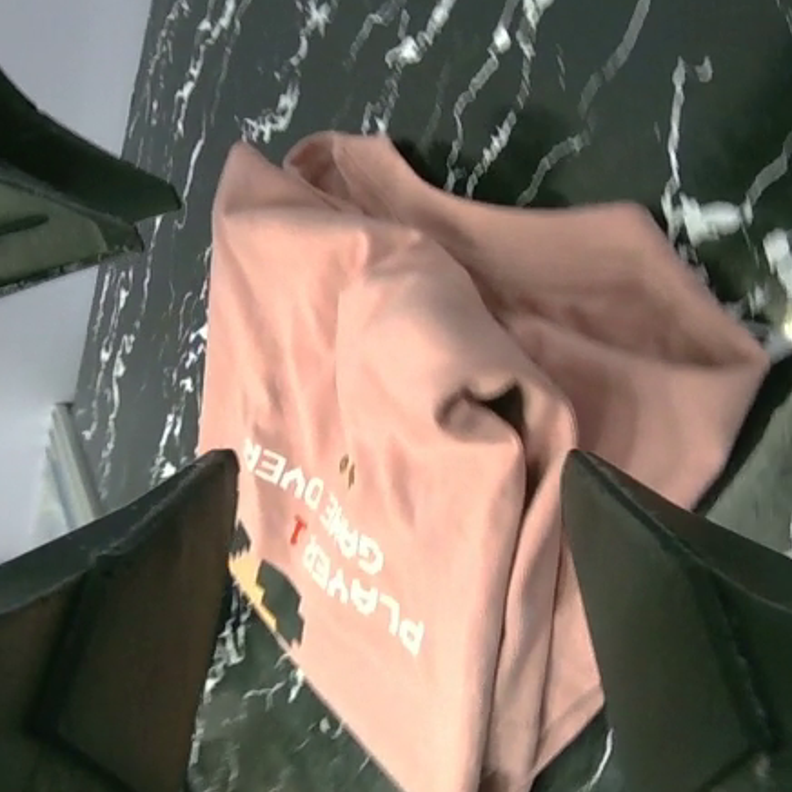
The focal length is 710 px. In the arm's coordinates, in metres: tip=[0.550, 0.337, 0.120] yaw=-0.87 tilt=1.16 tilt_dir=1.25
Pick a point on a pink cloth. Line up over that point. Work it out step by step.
Pink cloth: pixel (418, 344)
Where the gripper would land: (625, 443)
Gap right in the picture ≈ -0.055 m
Gap up in the picture ≈ 0.031 m
Picture right, in the arm's axes = (cos(yaw), sin(yaw)) = (cos(-0.87), sin(-0.87)) = (0.645, -0.764)
Picture up, in the arm's axes = (-sin(yaw), cos(yaw)) = (0.764, 0.645)
Move = gap right × picture right + gap up × picture up = -0.055 × (0.645, -0.764) + 0.031 × (0.764, 0.645) = (-0.012, 0.062) m
Target = tip + move = (0.550, 0.337) + (-0.012, 0.062) = (0.538, 0.399) m
Length of the move = √((-0.012)² + 0.062²) = 0.063 m
Already lined up (within 0.02 m)? 0.063 ≥ 0.02, so no
